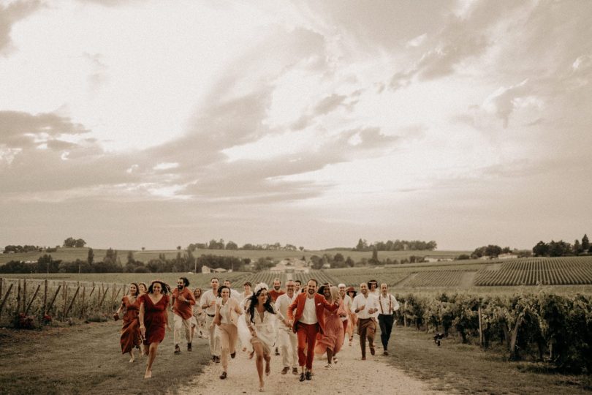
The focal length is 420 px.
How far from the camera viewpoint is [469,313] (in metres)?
16.4

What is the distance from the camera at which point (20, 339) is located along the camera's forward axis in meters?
13.6

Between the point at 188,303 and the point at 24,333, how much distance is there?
21.3ft

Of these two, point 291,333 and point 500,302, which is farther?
point 500,302

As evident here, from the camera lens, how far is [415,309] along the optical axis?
2339 cm

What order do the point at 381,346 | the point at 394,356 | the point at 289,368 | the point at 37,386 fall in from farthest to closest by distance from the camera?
the point at 381,346 → the point at 394,356 → the point at 289,368 → the point at 37,386

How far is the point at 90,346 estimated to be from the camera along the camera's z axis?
13.6m

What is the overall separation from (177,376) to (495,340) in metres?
11.9

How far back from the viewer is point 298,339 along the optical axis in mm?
9727

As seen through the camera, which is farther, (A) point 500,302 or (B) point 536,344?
(A) point 500,302

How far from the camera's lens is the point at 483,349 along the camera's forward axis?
47.8 feet

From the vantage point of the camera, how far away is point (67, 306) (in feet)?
67.3

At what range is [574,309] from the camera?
10703 millimetres

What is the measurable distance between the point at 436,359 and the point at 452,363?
2.10 feet

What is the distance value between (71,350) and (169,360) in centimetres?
340

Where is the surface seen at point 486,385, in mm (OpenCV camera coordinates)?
(3980, 3934, 8789)

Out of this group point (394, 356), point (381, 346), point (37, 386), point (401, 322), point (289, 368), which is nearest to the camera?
point (37, 386)

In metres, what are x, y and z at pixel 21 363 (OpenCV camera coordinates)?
(-6.88, 4.15, 10.54)

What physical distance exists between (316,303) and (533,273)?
77818 millimetres

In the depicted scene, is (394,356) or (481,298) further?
(481,298)

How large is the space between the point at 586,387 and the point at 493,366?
8.35ft

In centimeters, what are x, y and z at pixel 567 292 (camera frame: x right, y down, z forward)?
(803, 282, 1244)

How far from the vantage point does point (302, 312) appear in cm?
978
